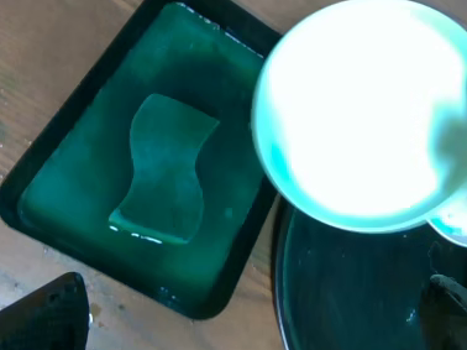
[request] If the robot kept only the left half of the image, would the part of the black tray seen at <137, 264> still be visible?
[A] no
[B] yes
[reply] B
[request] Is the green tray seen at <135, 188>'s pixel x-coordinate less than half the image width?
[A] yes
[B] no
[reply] A
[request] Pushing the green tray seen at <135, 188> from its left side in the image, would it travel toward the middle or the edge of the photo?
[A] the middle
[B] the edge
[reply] A
